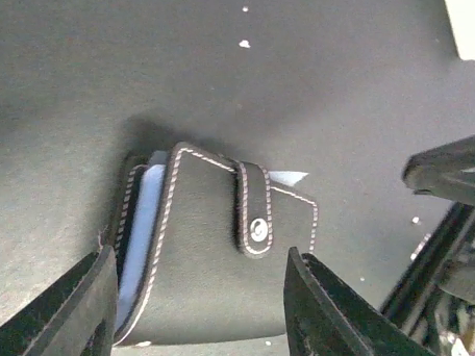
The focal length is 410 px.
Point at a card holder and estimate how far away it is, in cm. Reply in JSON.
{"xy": [229, 223], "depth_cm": 17.2}
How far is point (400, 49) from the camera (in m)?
0.332
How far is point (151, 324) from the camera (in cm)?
14.7
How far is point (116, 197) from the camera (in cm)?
16.1
